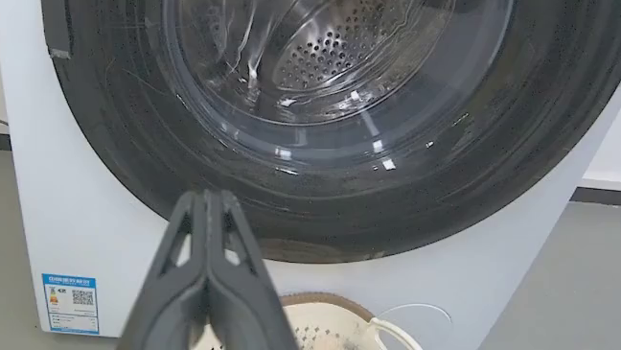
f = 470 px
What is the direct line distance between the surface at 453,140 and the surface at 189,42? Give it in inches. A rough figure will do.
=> The distance of the surface at 453,140 from the surface at 189,42 is about 11 inches.
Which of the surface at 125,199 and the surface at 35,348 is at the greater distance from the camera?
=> Of the surface at 125,199 and the surface at 35,348, the one sitting further away is the surface at 35,348.
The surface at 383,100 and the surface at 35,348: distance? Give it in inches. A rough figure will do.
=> Taking depth into account, the surface at 383,100 and the surface at 35,348 are 22 inches apart.
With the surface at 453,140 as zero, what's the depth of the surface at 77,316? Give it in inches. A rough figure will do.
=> The depth of the surface at 77,316 minus the depth of the surface at 453,140 comes out to 3 inches.
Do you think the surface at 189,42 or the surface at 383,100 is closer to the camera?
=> When the surface at 189,42 and the surface at 383,100 are compared by distance to the camera, the closer is the surface at 189,42.
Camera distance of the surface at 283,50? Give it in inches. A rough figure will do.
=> From where the picture was taken, the surface at 283,50 is about 19 inches away.
